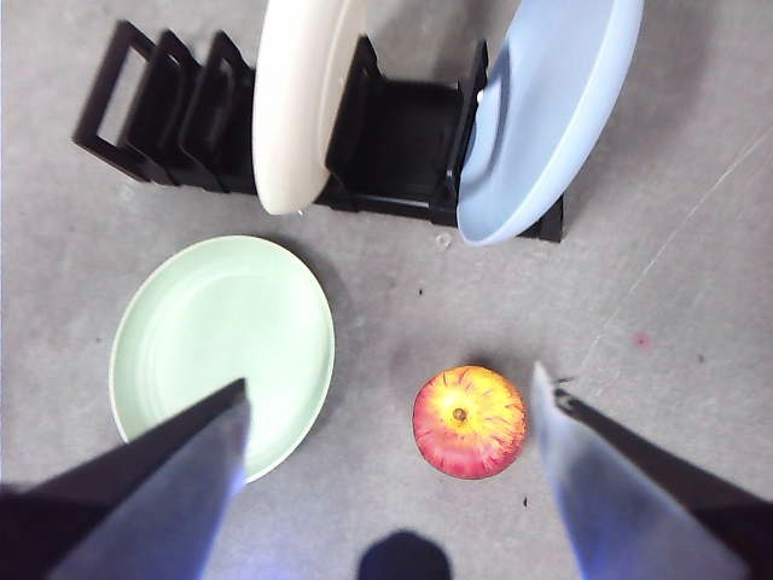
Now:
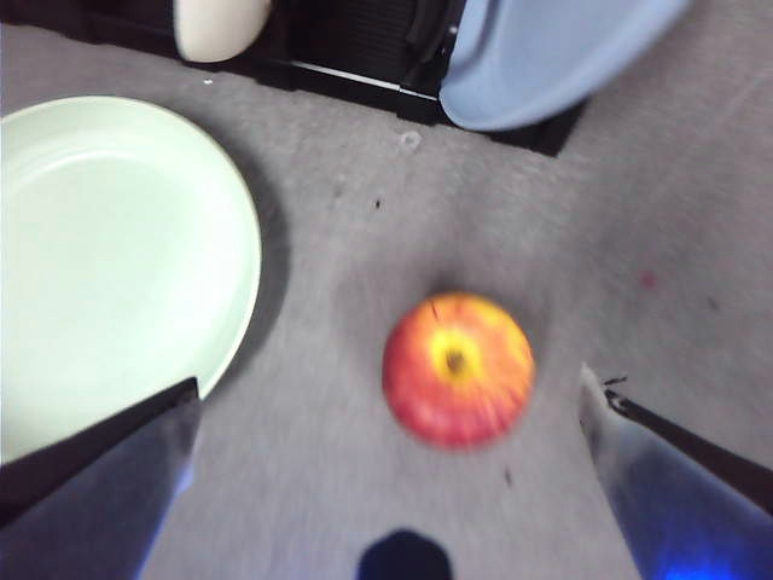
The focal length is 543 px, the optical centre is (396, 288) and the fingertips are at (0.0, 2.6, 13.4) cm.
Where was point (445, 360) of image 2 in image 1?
[451, 413]
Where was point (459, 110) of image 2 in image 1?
[466, 225]
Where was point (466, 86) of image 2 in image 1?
[476, 200]
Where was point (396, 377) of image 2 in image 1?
[418, 426]
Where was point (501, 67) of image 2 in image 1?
[503, 181]
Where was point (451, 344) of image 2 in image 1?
[455, 402]
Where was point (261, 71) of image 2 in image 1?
[334, 202]
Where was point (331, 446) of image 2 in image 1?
[392, 475]
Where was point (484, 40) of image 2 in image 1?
[494, 158]
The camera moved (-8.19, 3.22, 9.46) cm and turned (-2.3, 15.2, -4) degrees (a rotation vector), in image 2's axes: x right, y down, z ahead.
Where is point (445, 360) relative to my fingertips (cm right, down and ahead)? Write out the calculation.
Same point in image 1: (451, 413)
Lens distortion: small
With the camera's turn undone = (451, 413) rotated by (2.3, -15.2, 4) degrees = (298, 390)
Parallax in x = 298 − 445 = -147 px
Pixels from centre = 298 − 396 = -98 px
Depth = (focal length × move right − pixels from centre × move ahead) / parallax = (543 × (-8.19) − (-98) × 9.46) / (-147) = (-4447.17 − (-927.08)) / (-147) = -3520.09 / (-147) = 23.9 cm
Right of the camera = (x − centre x) × depth / focal length = (445 − 396) × 23.9 / 543 = 2.2 cm
Down from the camera = (y − centre y) × depth / focal length = (360 − 288) × 23.9 / 543 = 3.2 cm
Offset = (right, down, depth) − fingertips = (2.2, 3.2, 23.9) − (0.0, 2.6, 13.4) = (2.2, 0.6, 10.5) cm
Is that point where the fingertips would close? no
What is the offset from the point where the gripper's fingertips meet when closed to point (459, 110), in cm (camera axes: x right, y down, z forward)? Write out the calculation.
Same point in image 1: (466, 225)
Lens distortion: small
With the camera's turn undone = (466, 225) rotated by (2.3, -15.2, 4) degrees = (326, 203)
Parallax in x = 326 − 459 = -133 px
Pixels from centre = 326 − 396 = -70 px
Depth = (focal length × move right − pixels from centre × move ahead) / parallax = (543 × (-8.19) − (-70) × 9.46) / (-133) = (-4447.17 − (-662.2)) / (-133) = -3784.97 / (-133) = 28.5 cm
Right of the camera = (x − centre x) × depth / focal length = (459 − 396) × 28.5 / 543 = 3.3 cm
Down from the camera = (y − centre y) × depth / focal length = (110 − 288) × 28.5 / 543 = -9.3 cm
Offset = (right, down, depth) − fingertips = (3.3, -9.3, 28.5) − (0.0, 2.6, 13.4) = (3.3, -11.9, 15.1) cm
Is that point where the fingertips would close? no
